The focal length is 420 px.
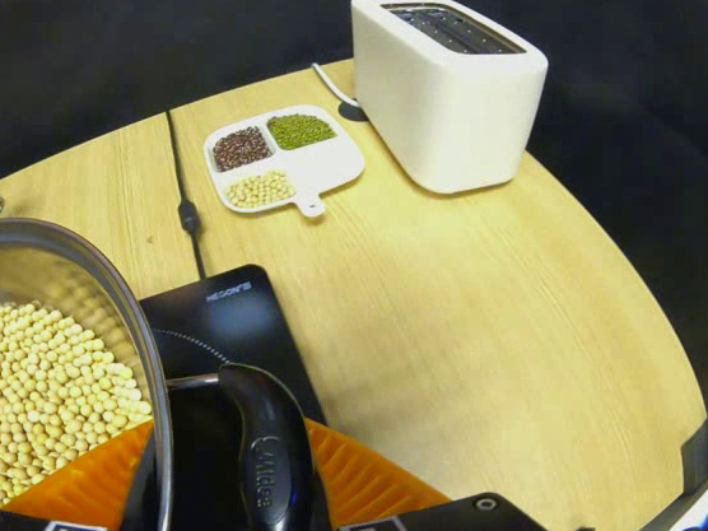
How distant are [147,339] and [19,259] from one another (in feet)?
0.349

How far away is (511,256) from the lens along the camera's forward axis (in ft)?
0.962

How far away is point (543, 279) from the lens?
281 millimetres

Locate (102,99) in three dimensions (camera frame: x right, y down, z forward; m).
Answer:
(-0.319, -0.256, 0.423)

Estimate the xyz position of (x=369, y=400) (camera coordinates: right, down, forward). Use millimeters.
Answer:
(14, 89, 229)

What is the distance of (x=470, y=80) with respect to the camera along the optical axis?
0.741 feet

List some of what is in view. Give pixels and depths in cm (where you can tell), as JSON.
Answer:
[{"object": "cable", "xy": [180, 186]}, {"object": "black induction cooktop", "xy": [228, 307]}, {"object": "white toaster", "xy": [445, 92]}, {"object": "wooden table", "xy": [483, 313], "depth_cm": 26.3}]

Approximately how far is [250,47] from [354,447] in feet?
1.764

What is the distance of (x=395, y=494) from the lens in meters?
0.091

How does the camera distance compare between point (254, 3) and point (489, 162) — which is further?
point (254, 3)

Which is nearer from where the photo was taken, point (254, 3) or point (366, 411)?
point (366, 411)

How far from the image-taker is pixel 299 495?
8.9cm

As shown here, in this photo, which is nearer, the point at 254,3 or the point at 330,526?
the point at 330,526

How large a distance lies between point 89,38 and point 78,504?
0.528 m

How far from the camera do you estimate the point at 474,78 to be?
22.4cm

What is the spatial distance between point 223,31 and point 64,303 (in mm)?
451

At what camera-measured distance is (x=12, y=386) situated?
138 mm

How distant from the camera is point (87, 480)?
7.7 cm
